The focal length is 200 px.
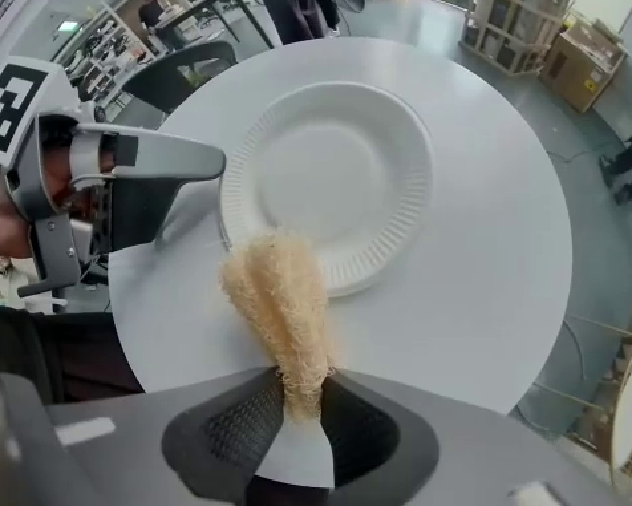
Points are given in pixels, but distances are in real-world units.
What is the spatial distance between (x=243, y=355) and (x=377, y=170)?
190 mm

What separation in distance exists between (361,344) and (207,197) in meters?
0.19

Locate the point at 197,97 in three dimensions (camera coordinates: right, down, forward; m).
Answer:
(-0.167, -0.229, 0.224)

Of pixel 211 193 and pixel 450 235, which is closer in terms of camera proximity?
pixel 450 235

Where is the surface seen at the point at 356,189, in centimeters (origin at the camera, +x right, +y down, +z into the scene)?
(3.3, -5.3, 16.1)

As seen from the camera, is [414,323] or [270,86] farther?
[270,86]

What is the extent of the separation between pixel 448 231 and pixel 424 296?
53 mm

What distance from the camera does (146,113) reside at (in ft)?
5.36

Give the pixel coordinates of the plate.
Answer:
(337, 173)

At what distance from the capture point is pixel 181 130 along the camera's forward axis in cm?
21.6

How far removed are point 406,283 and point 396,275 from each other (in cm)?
1.0

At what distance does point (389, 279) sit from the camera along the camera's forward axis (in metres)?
0.15

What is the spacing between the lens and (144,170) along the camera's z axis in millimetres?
96

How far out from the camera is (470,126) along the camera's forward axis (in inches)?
5.77

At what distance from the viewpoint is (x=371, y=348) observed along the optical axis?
0.461 feet

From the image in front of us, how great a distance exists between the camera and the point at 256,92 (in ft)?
0.68

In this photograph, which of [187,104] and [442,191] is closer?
[442,191]

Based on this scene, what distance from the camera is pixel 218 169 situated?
0.452ft
